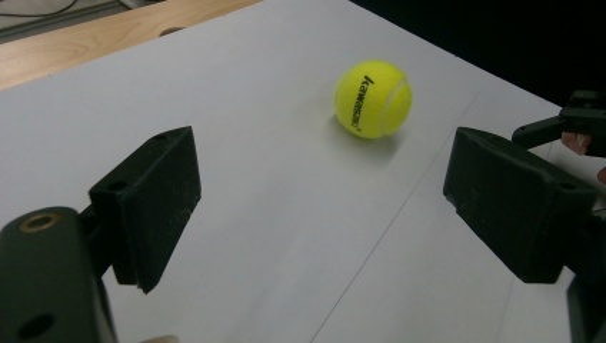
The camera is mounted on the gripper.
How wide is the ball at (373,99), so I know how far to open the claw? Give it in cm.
6.2 cm

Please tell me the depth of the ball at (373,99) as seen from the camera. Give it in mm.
242 mm

